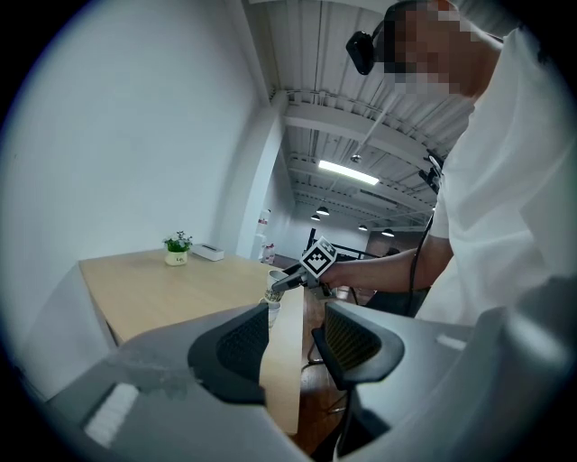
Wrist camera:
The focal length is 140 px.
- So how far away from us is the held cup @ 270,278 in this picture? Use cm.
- The held cup @ 270,278 sits about 37 centimetres away.
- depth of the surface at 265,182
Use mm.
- Somewhere near 1704 millimetres.
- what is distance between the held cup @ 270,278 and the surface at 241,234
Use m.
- Just about 1.17 metres.
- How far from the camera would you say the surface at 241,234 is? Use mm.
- I'd estimate 1426 millimetres.
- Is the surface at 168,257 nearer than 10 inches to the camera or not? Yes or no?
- no
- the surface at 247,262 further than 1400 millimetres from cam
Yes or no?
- no
